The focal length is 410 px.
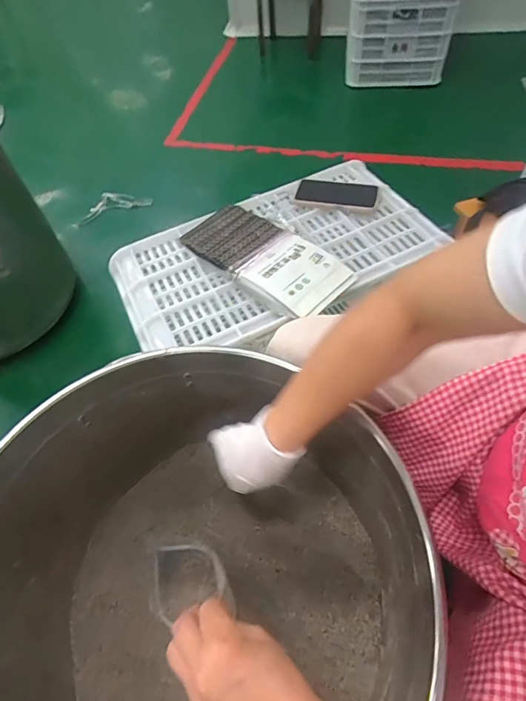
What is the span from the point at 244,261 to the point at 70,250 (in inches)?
40.18

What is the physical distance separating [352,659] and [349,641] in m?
0.020

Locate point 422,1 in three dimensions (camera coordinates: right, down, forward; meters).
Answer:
(0.682, -1.490, 1.772)

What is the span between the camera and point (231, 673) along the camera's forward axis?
29.5cm

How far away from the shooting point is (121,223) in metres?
1.537

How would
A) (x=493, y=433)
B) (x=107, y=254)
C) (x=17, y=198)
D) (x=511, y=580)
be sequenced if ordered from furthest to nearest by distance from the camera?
(x=107, y=254), (x=17, y=198), (x=493, y=433), (x=511, y=580)

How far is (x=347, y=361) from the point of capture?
381 mm

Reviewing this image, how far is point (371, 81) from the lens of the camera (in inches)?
79.71

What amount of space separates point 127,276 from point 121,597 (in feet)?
1.852

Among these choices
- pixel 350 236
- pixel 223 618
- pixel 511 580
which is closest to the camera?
pixel 223 618

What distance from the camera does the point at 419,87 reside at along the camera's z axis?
78.22 inches

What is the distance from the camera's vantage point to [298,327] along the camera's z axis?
1.955 feet

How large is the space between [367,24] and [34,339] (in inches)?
74.64

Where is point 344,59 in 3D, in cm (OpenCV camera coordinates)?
(39.1, -140.1, 199.8)

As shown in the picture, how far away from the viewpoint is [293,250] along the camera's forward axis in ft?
2.399

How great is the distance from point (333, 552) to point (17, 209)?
1131 mm

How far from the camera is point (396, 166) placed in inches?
62.93

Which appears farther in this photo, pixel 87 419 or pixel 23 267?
pixel 23 267

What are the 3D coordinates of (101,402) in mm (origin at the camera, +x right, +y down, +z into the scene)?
(-232, 75, 594)

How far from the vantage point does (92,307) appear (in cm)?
132.4

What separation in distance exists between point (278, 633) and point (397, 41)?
2.269 m

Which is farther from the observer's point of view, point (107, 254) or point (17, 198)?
point (107, 254)

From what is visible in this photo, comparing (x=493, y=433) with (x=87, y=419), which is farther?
(x=87, y=419)
